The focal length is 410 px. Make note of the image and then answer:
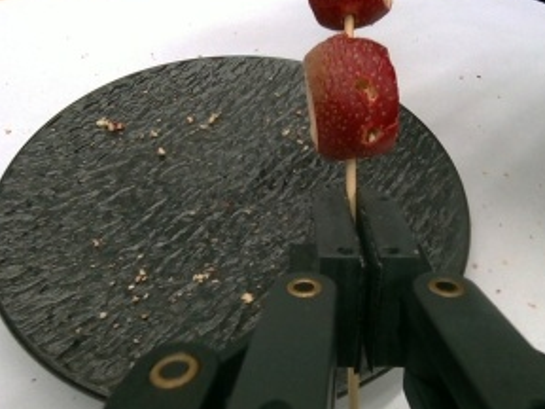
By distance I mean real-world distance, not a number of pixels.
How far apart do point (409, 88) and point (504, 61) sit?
0.329 ft

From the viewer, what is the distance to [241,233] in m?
0.188

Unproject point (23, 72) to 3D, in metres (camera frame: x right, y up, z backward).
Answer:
(-0.163, 0.087, -0.283)

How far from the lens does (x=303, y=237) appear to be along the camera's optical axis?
18.7 cm

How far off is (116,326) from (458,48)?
12.80 inches

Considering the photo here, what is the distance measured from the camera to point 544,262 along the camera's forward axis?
0.620 feet

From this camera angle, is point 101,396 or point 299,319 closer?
point 299,319

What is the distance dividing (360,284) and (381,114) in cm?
3.2

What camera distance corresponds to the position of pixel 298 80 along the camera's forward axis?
0.832 feet

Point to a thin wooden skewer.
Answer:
[351,175]

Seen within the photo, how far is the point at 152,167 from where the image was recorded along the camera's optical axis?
21.2 cm

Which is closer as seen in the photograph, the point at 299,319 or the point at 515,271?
the point at 299,319

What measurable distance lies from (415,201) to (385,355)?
132 mm

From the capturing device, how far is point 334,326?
6.3cm

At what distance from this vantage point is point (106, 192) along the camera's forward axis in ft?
0.649

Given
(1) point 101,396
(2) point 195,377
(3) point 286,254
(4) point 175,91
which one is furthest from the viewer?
(4) point 175,91

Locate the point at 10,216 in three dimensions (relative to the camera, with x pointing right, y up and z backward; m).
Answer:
(-0.106, -0.005, -0.177)

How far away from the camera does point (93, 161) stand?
0.208 m
